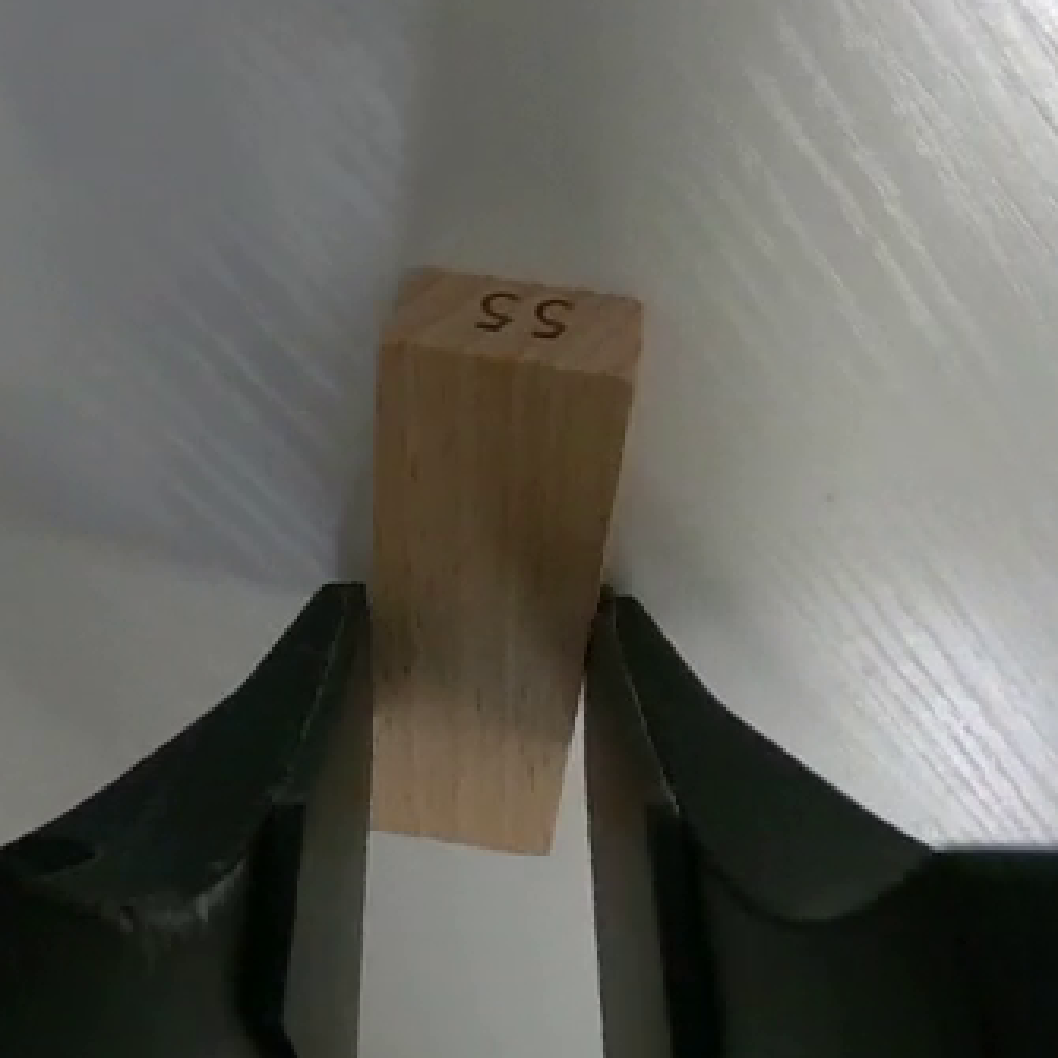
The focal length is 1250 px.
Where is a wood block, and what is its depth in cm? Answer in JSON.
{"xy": [506, 380], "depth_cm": 11.4}
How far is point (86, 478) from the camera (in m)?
0.147
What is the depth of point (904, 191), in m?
0.114
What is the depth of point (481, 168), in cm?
11.8
